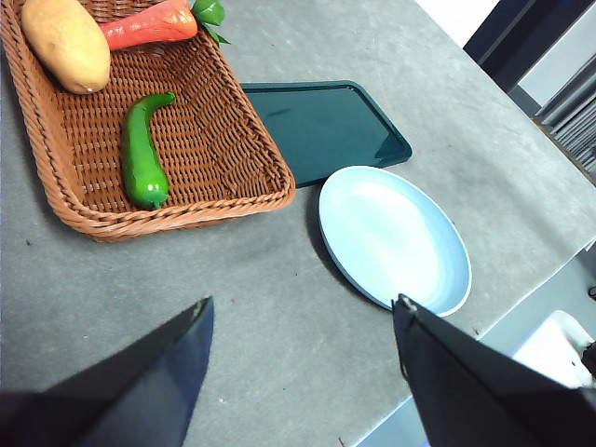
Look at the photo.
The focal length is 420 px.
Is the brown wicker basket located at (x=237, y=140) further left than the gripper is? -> Yep.
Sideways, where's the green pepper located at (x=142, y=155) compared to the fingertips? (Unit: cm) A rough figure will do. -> Something like 13 cm to the left.
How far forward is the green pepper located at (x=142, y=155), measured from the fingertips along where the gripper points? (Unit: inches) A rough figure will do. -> Still 9 in.
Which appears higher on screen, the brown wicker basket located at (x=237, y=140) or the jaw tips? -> In the image, the brown wicker basket located at (x=237, y=140) appears higher than the jaw tips.
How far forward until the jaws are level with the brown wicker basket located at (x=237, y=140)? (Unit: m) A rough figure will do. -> Approximately 0.30 m.
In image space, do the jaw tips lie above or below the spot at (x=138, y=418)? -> The jaw tips appear above the spot at (x=138, y=418) in the photo.
